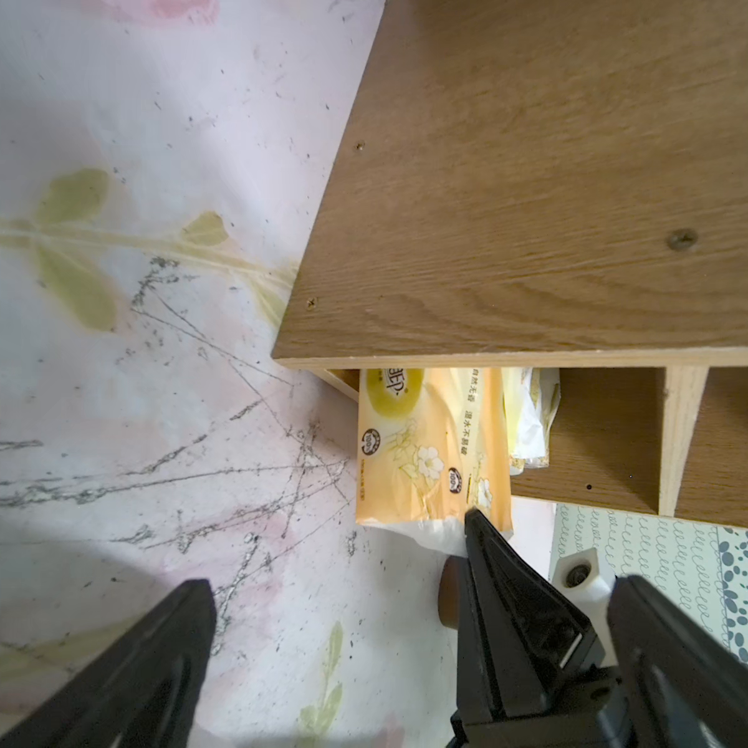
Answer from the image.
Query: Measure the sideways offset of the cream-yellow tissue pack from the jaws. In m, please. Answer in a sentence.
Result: It's 0.010 m to the right.
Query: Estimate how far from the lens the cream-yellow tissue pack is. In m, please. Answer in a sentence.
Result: It's about 0.192 m away.
